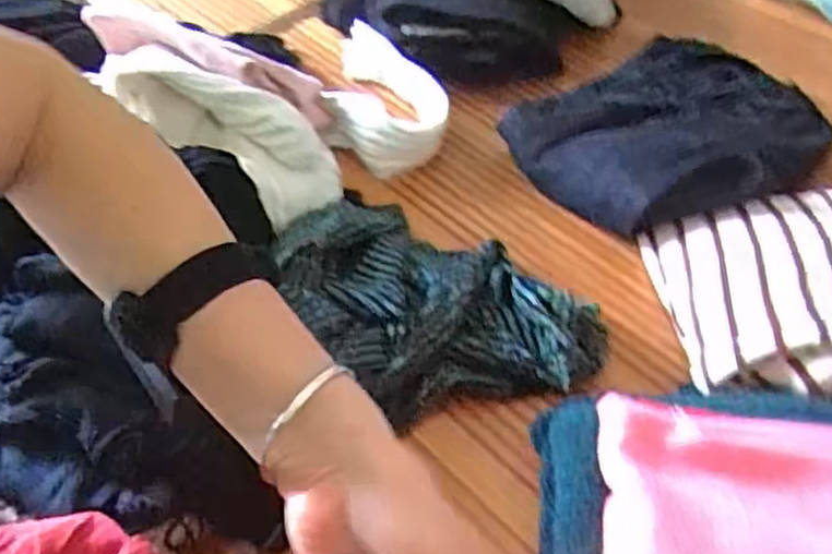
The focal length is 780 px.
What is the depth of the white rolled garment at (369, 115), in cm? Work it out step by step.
Edges: (340, 43), (448, 124)
Real size ≈ 14.7 cm
Size in pixels = √((448 - 340)² + (124 - 43)²) = 135 px
Distance from the camera = focal length · real size / size in pixels = 780 · 14.7 / 135 = 84.9 cm
